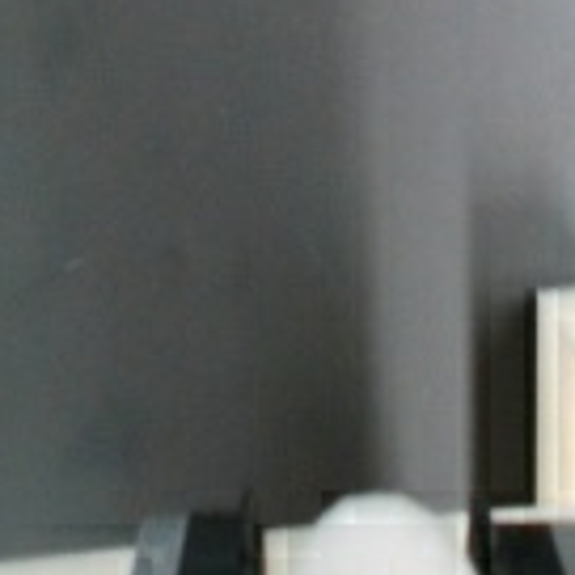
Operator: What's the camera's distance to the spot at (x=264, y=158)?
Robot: 17.1 cm from the camera.
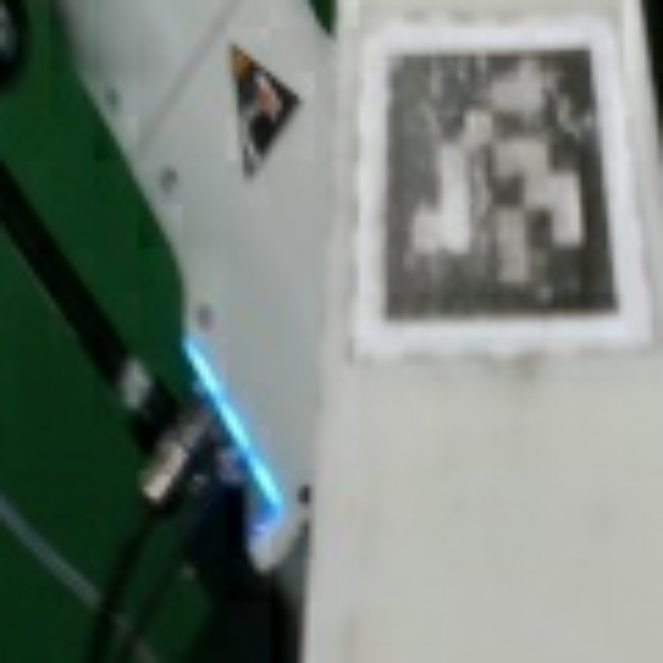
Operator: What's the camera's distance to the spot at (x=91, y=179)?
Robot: 80.9 cm from the camera.
